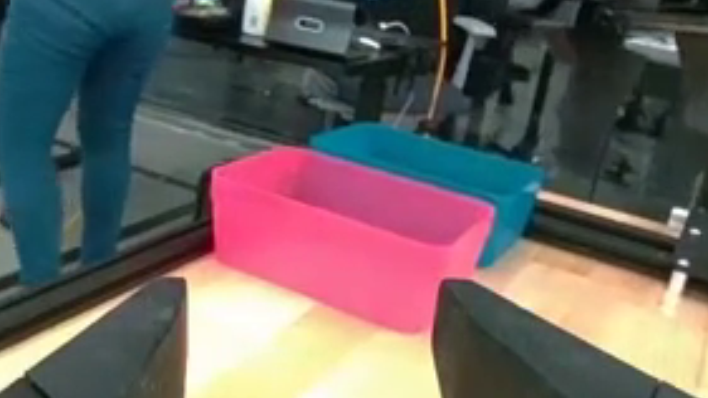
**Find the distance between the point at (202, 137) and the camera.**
149.6 inches

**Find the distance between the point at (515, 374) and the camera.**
3.3 inches

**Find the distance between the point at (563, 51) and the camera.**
17.6 inches

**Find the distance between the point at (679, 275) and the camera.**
28.0 inches

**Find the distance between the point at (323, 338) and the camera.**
20.7 inches

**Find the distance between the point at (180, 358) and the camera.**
3.8 inches

